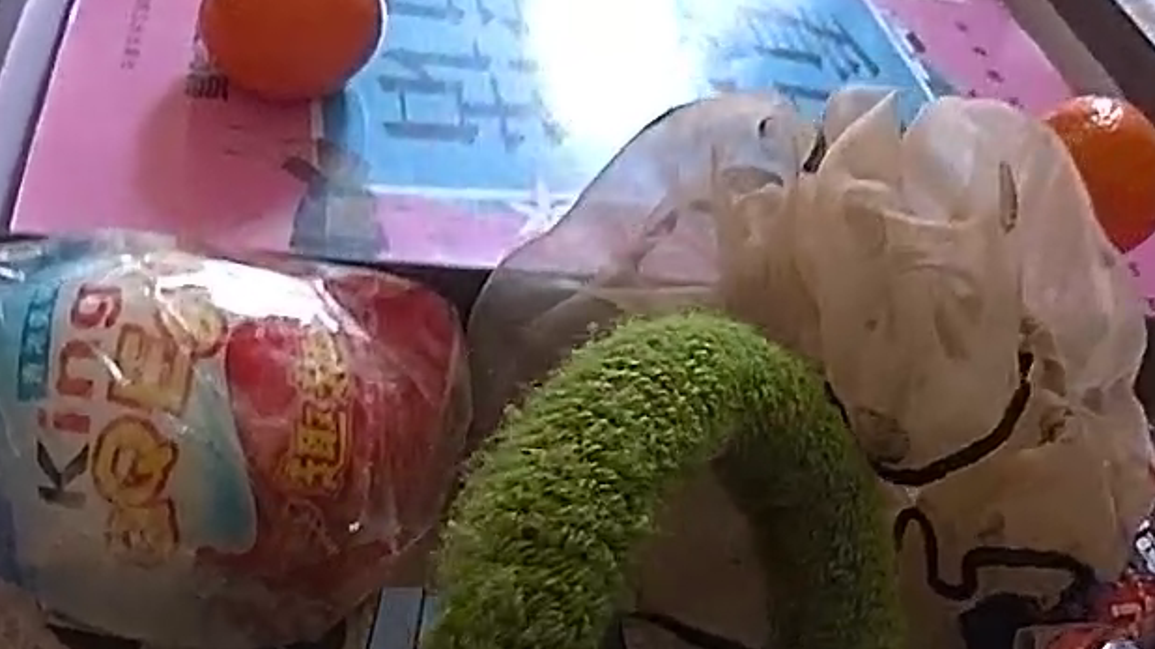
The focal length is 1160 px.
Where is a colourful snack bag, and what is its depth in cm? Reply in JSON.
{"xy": [189, 447], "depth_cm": 12.6}
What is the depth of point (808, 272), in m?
0.137
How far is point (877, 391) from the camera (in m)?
0.136
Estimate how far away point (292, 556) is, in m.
0.133
